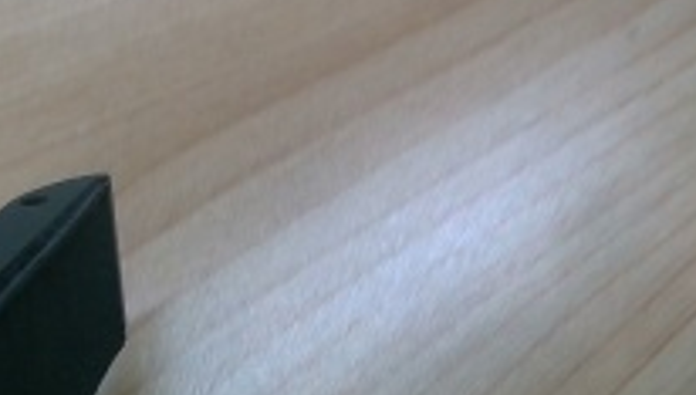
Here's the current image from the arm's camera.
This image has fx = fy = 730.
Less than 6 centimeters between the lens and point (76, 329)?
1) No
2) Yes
1
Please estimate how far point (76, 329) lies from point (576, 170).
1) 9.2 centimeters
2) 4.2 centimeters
1
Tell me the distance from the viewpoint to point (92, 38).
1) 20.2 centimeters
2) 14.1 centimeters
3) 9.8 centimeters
2
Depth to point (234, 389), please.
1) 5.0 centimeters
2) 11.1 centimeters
2
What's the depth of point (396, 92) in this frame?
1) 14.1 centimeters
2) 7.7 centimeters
1
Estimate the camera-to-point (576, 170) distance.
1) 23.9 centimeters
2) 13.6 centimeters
2
